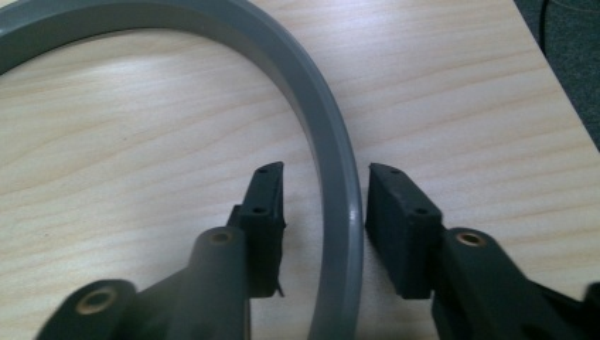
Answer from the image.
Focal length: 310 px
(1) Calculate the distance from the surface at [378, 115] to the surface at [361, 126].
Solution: 0.9 cm
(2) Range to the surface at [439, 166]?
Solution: 11.9 cm
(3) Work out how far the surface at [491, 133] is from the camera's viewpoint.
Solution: 12.1 cm
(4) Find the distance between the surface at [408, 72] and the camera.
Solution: 13.7 cm
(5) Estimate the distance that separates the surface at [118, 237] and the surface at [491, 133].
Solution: 15.5 cm
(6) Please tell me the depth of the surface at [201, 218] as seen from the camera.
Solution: 12.3 cm
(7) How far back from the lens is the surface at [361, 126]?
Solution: 13.0 cm
